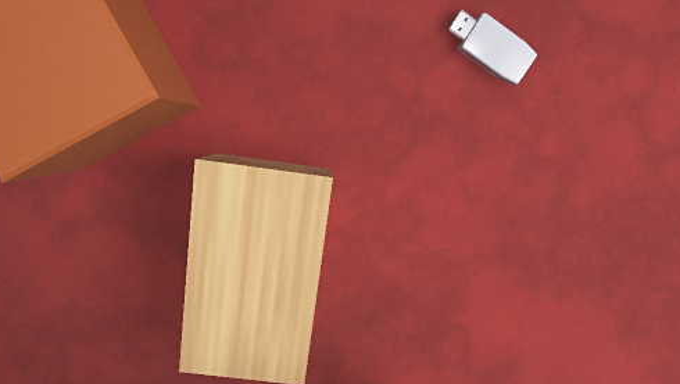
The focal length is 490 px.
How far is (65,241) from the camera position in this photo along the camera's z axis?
0.614 feet

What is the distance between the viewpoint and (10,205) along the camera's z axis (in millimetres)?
184

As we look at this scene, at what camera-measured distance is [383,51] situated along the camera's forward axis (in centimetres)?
18.5

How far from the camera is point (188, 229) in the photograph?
18.9 cm

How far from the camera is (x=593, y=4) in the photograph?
187 millimetres

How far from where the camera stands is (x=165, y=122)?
0.179m

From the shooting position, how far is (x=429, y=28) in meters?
0.185

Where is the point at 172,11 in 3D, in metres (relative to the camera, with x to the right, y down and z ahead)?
(-0.059, -0.063, 0.179)

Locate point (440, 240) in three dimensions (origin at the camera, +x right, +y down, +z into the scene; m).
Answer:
(0.040, 0.020, 0.195)

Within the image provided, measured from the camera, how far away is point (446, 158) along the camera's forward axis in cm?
19.1
